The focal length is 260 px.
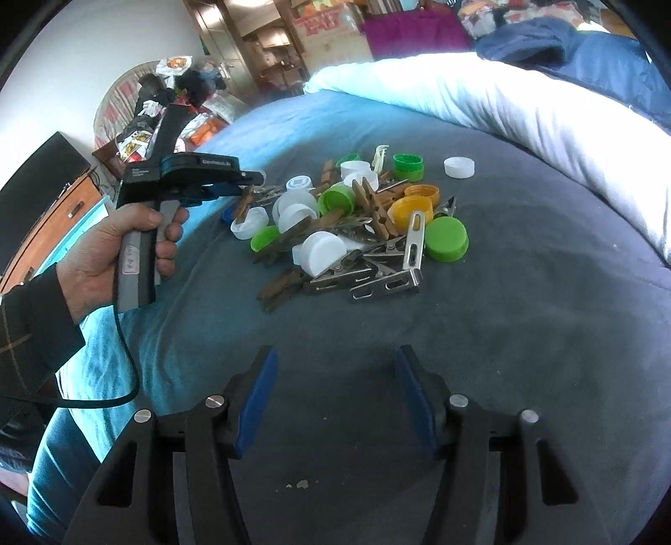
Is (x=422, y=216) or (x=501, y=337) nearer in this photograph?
(x=501, y=337)

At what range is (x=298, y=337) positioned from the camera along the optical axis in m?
0.159

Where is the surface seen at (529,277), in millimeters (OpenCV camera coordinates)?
(126, -4, 132)

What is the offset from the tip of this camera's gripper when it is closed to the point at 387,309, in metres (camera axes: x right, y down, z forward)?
(0.031, -0.021, 0.025)

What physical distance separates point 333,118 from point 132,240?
0.498m

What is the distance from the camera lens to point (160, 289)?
0.244 meters

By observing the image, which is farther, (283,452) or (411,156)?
(411,156)

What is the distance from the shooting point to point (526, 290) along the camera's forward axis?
12.8cm

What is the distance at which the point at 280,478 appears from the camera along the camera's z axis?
0.103 meters

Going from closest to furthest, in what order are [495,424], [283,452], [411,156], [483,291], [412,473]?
[495,424] < [412,473] < [283,452] < [483,291] < [411,156]

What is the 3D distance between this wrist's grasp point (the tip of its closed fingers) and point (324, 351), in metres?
0.020

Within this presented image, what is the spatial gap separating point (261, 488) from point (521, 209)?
272mm

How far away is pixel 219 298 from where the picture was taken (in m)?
0.206

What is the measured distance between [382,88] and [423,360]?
1.926 feet

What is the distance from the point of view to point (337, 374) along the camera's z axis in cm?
13.6

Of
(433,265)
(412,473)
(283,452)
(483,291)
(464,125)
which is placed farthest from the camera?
(464,125)

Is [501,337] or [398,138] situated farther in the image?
[398,138]

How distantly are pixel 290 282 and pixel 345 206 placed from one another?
7.3cm

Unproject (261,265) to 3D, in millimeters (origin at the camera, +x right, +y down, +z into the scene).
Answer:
(-62, -15, 217)

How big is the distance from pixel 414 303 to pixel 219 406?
0.120 metres

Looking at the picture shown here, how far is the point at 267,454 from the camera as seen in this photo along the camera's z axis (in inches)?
4.49

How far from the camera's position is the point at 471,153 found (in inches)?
9.90

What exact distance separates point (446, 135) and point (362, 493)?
403mm

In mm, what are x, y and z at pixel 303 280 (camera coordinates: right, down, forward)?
(-22, -2, 183)

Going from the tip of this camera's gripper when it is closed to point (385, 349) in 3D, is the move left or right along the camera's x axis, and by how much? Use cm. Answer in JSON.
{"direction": "right", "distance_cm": 2.7}

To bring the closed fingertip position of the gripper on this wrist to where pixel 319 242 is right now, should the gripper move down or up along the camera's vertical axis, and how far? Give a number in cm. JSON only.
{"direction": "up", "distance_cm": 6.4}

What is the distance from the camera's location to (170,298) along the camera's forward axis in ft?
0.748
